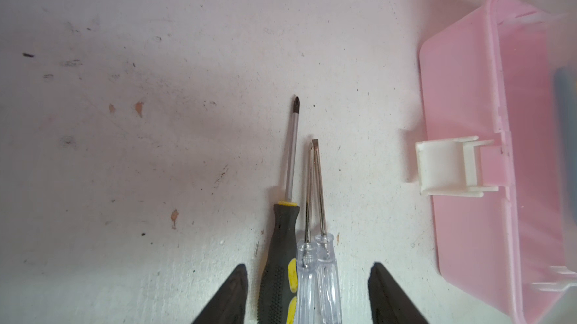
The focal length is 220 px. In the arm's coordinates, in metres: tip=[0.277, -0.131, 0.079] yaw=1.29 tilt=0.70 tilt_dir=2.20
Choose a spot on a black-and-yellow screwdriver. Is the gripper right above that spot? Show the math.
Black-and-yellow screwdriver: at (279, 280)
Spot straight below the gripper: (259, 237)
Offset right in the image ≈ 0.007 m
Offset up in the image ≈ -0.021 m
Image right, in the arm's axes = (cos(yaw), sin(yaw)) = (cos(1.29), sin(1.29)) = (0.277, 0.961)
Image up, in the arm's axes = (-sin(yaw), cos(yaw)) = (-0.961, 0.277)
Move = offset right × image right + offset up × image up = 0.007 × (0.277, 0.961) + (-0.021) × (-0.961, 0.277) = (0.022, 0.001) m
New position = tip + move = (0.277, -0.131) + (0.022, 0.001) = (0.299, -0.130) m
Distance to move = √(0.022² + 0.001²) = 0.022 m
Lined up (within 0.02 m)? 0.022 ≥ 0.02, so no
